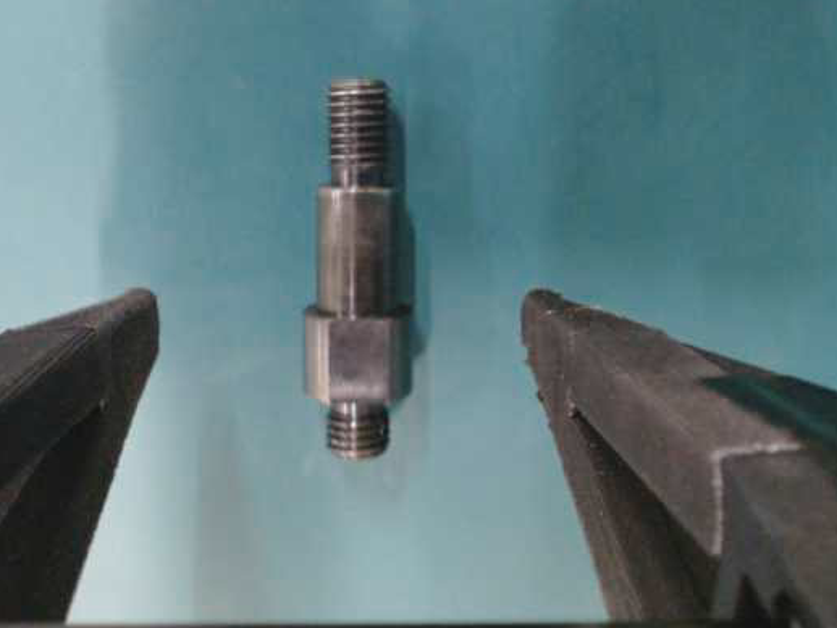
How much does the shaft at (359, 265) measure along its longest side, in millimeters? 67 mm end to end.
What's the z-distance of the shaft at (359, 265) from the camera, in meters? Around 0.182 m.
